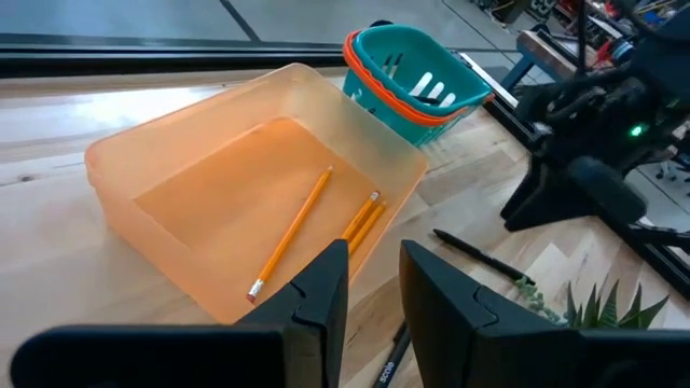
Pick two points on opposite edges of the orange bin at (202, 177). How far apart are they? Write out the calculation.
Real span ~ 27.0 cm
Edges: (134, 247), (404, 140)
Span in the image = sqrt((404 - 134)**2 + (247 - 140)**2) = 290 px
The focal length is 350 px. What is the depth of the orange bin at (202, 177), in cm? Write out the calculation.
Distance = focal length * real span / span in the image = 350 * 27.0 / 290 = 32.6 cm
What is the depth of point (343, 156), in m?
0.42
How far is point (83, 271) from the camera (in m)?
0.23
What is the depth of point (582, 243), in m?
0.55
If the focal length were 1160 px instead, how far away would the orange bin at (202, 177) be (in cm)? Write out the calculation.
Distance = focal length * real span / span in the image = 1160 * 27.0 / 290 = 108.0 cm
